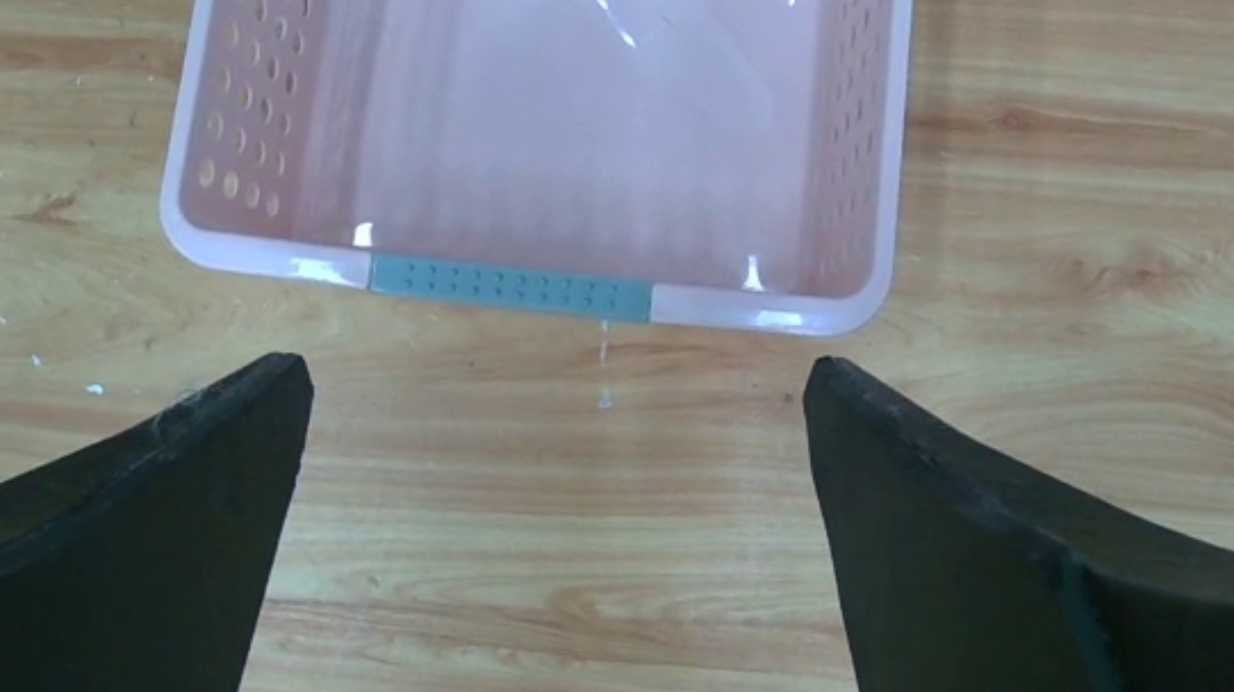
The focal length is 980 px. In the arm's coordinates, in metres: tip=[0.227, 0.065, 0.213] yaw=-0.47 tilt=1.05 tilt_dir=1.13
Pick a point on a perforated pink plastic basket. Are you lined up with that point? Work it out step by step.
Perforated pink plastic basket: pixel (545, 73)
Spot straight below the gripper: (612, 408)
Gap right in the picture: about -0.024 m
Gap up in the picture: about 0.123 m
Picture right, in the arm's axes = (cos(yaw), sin(yaw)) = (cos(-0.47), sin(-0.47)) = (0.892, -0.453)
Picture up, in the arm's axes = (-sin(yaw), cos(yaw)) = (0.453, 0.892)
Move = gap right * picture right + gap up * picture up = -0.024 * (0.892, -0.453) + 0.123 * (0.453, 0.892) = (0.034, 0.121) m
Goal = tip + move = (0.227, 0.065) + (0.034, 0.121) = (0.261, 0.186) m
Distance to move = sqrt(0.034^2 + 0.121^2) = 0.126 m
Lined up (within 0.02 m)? 0.126 >= 0.02, so no
